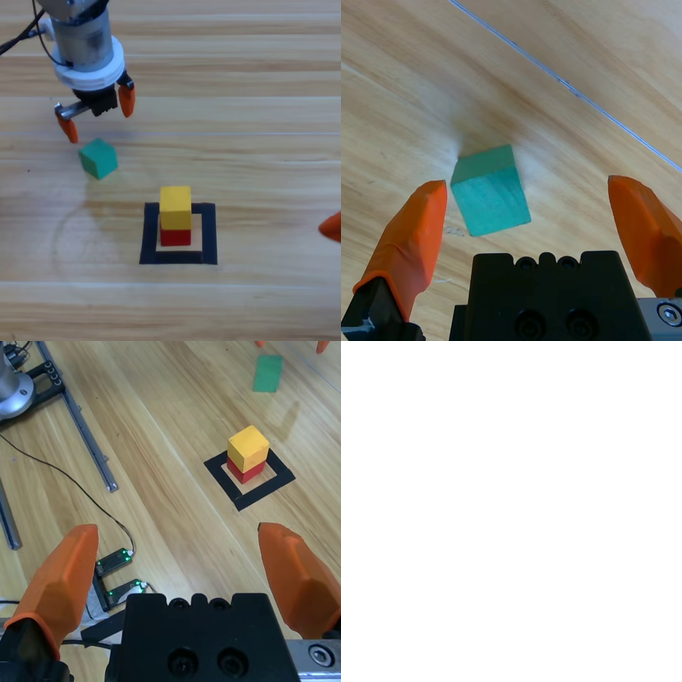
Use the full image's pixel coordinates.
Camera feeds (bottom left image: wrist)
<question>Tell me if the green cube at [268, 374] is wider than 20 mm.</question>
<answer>Yep.</answer>
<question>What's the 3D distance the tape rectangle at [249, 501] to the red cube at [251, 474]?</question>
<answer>Roughly 0.042 m.</answer>
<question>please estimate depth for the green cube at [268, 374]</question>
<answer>Roughly 0.448 m.</answer>
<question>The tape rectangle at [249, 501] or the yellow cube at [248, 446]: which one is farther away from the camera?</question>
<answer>The tape rectangle.</answer>
